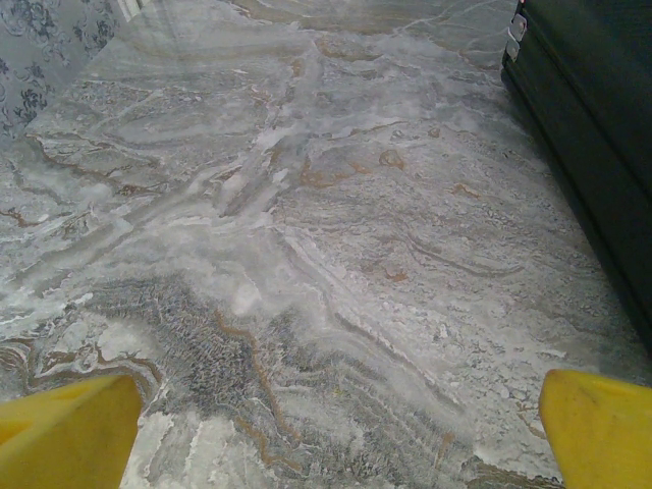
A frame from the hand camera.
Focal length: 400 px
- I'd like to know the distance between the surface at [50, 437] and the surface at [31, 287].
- roughly 0.147 metres
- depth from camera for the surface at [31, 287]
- roughly 0.182 metres
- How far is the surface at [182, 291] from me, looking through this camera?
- roughly 0.176 metres
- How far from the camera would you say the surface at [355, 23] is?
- roughly 0.316 metres
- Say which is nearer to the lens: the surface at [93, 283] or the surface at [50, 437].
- the surface at [50, 437]
